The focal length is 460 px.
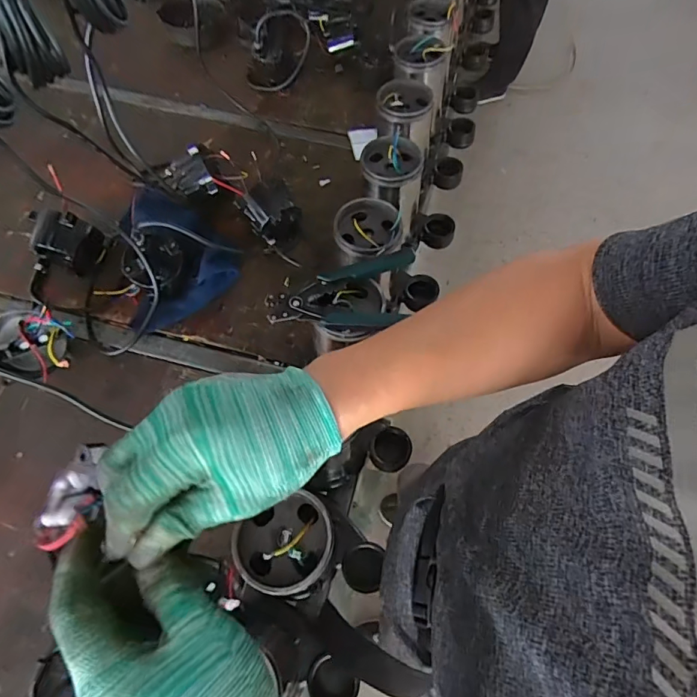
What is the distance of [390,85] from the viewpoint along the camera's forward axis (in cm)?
70.0

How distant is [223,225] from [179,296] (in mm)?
155

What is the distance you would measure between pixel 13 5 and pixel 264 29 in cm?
52.5

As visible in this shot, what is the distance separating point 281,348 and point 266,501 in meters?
0.449

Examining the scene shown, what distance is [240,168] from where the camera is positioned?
2.622 ft

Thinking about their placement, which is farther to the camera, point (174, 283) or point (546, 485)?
point (174, 283)

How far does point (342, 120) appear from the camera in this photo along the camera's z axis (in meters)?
0.912

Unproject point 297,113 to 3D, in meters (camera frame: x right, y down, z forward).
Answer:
(-0.101, -0.473, 0.919)

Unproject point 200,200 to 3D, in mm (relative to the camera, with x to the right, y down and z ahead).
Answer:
(-243, -245, 765)

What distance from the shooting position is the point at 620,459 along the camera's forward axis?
21.8cm

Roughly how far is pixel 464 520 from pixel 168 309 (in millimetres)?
552

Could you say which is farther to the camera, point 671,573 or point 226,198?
point 226,198

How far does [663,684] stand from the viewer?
0.170 metres

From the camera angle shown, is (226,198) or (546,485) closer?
(546,485)

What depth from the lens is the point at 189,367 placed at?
69.2cm

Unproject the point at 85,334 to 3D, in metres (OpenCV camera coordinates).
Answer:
(-0.394, -0.022, 0.712)

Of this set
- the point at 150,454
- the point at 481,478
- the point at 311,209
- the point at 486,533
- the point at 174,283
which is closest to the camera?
the point at 150,454

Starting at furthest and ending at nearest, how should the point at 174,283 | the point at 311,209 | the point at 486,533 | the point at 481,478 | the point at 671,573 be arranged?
the point at 311,209, the point at 174,283, the point at 481,478, the point at 486,533, the point at 671,573

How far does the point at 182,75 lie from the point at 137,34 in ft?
0.332

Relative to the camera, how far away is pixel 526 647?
227 millimetres

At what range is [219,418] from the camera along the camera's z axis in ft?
0.832

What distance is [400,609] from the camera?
16.05 inches

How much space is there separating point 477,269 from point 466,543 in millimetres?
1534
